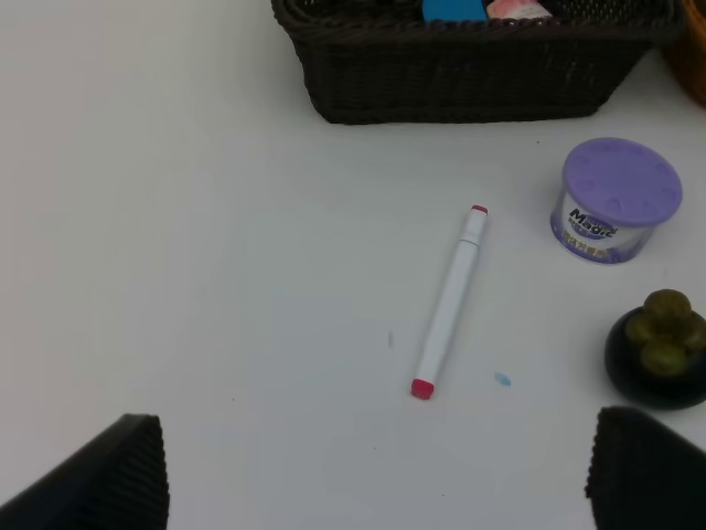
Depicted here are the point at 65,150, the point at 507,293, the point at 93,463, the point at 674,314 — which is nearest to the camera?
the point at 93,463

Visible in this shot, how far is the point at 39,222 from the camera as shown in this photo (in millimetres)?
478

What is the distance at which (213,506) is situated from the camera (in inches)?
14.36

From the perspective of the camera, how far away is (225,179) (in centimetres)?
51.3

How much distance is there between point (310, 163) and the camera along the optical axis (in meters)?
0.529

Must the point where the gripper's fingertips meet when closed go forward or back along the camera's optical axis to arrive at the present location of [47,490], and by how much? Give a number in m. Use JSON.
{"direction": "back", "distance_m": 0.032}

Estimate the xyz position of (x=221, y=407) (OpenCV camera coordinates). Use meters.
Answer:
(-0.082, 0.083, 0.400)

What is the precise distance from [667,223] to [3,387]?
1.534ft

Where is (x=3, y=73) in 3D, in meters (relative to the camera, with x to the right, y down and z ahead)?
(-0.303, -0.166, 0.575)

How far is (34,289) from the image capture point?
1.453ft

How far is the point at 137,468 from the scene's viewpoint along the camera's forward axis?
0.354ft

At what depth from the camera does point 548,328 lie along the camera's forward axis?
0.446 m

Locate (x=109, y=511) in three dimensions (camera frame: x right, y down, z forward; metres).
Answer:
(-0.036, 0.036, 0.099)

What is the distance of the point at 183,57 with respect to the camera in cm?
60.1

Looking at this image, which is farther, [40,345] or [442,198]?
[442,198]

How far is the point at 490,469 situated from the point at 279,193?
250 millimetres

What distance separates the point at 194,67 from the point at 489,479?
0.424 m

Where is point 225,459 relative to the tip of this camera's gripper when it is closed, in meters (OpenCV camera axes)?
(-0.079, 0.078, 0.257)

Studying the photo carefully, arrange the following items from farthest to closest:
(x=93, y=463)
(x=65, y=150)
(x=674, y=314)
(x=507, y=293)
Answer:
(x=65, y=150) → (x=507, y=293) → (x=674, y=314) → (x=93, y=463)

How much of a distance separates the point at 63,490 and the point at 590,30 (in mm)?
469

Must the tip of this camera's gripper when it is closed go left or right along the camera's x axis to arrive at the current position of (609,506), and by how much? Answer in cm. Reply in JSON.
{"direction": "right", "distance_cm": 3.9}

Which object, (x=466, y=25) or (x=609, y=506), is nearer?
(x=609, y=506)

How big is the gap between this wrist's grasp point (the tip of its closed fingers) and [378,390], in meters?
0.292

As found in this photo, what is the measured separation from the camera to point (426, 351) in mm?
416

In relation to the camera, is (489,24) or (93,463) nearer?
(93,463)

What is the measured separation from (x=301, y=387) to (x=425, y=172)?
0.210 meters

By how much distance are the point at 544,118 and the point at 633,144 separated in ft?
0.355
